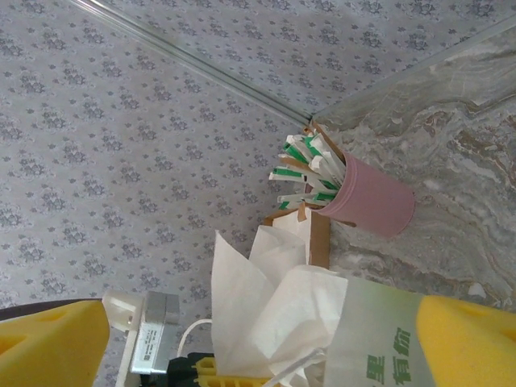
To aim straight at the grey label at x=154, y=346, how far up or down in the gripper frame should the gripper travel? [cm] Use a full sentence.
The up/down offset of the grey label at x=154, y=346 from the tool axis, in the gripper frame, is 10.1cm down.

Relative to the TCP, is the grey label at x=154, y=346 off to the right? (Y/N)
N

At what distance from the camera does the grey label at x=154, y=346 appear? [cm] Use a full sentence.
In camera coordinates, the grey label at x=154, y=346 has a depth of 19.9cm.

